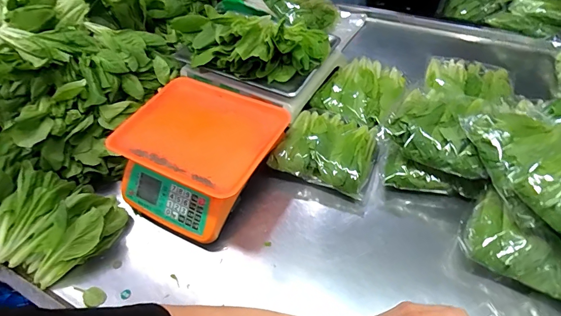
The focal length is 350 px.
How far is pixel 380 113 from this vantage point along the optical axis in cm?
77.4

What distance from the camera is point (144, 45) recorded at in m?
0.834

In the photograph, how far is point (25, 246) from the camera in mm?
627

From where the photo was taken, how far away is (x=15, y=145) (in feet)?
2.231

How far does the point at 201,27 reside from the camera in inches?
33.63

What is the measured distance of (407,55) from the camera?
3.215ft

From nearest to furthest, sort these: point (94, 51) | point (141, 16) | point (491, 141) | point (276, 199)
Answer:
1. point (491, 141)
2. point (276, 199)
3. point (94, 51)
4. point (141, 16)

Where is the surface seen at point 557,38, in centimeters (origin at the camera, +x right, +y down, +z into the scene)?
(67.6, -29.1, 83.9)

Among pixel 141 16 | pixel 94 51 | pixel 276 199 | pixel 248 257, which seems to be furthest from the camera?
pixel 141 16

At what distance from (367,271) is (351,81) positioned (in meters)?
0.446

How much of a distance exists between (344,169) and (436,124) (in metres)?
0.183

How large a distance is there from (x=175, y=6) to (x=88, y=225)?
71.0 centimetres

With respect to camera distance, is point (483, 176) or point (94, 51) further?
point (94, 51)

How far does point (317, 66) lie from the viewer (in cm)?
78.2

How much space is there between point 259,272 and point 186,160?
0.242 meters

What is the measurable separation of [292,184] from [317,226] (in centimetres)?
10.6

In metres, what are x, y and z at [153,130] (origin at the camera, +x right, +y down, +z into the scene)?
(-0.249, -0.054, 0.697)

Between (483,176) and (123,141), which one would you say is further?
(123,141)

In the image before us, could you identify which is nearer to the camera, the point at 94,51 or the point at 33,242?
the point at 33,242

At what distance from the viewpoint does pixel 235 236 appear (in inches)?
25.70

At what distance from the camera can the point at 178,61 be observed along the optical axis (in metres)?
0.858

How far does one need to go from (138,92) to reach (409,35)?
763 millimetres

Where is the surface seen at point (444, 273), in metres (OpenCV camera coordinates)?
(0.287, 0.203, 0.599)
